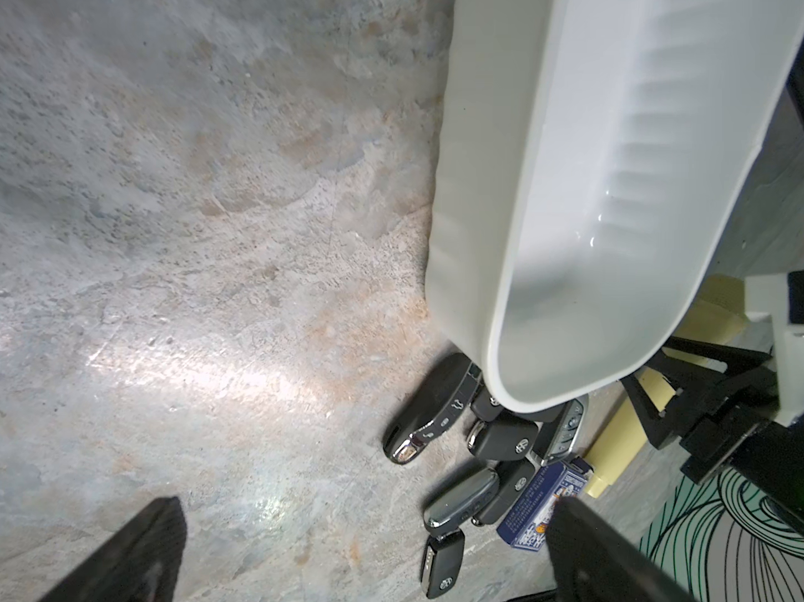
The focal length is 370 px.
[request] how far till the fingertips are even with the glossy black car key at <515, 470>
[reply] 15.3 centimeters.
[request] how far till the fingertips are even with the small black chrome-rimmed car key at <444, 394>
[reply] 11.5 centimeters.
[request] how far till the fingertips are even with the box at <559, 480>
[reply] 17.7 centimeters.
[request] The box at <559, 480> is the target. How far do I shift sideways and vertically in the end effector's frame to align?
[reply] 18.3 centimeters to the right, 20.7 centimeters down.
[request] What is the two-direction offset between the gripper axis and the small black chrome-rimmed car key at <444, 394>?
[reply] 4.9 centimeters to the right, 6.1 centimeters down.
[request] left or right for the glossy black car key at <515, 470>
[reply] Right.
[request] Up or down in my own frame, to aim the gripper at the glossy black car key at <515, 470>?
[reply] Down.
